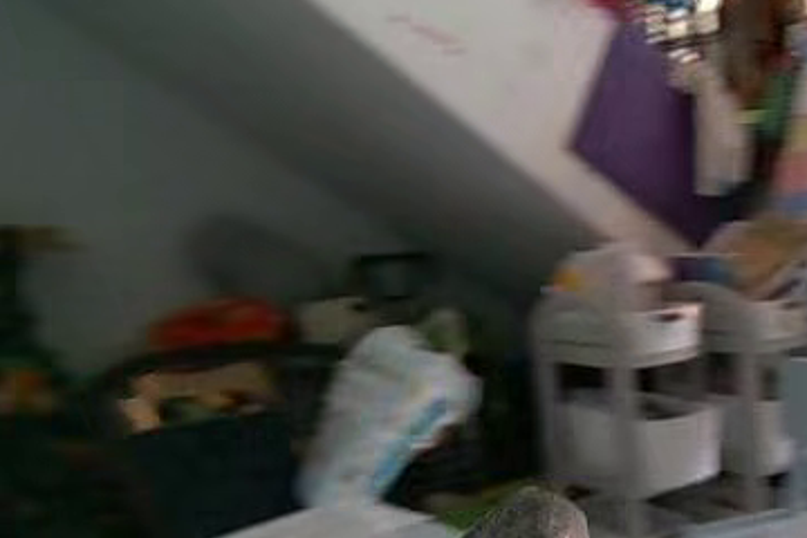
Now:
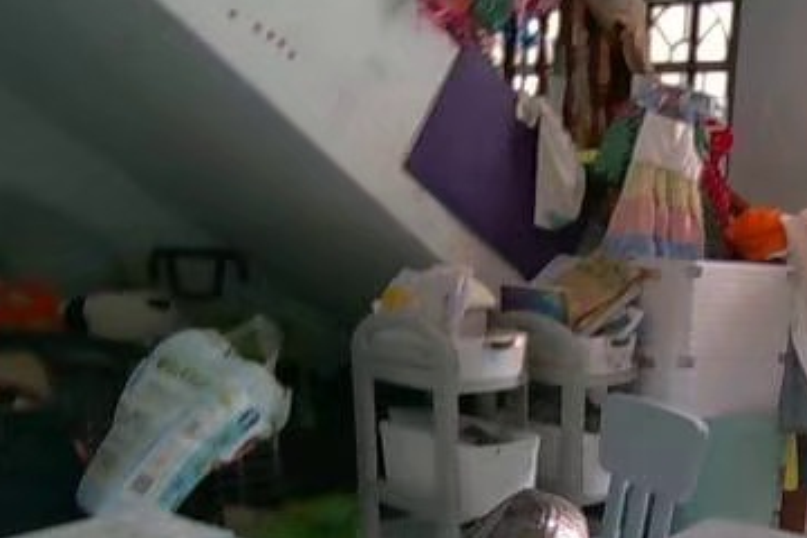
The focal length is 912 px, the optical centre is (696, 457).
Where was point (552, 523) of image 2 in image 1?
on the gripper
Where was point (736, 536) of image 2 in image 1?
out of view
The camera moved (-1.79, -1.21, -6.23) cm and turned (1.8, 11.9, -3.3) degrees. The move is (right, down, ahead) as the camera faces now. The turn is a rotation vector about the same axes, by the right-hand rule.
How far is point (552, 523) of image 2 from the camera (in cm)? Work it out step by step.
Same point in image 1: it moves with the camera, so can't triangulate
Estimated depth ~ 9.2 cm
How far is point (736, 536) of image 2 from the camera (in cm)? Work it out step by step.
Same point in image 1: out of view, so can't triangulate
Estimated depth ~ 88.8 cm
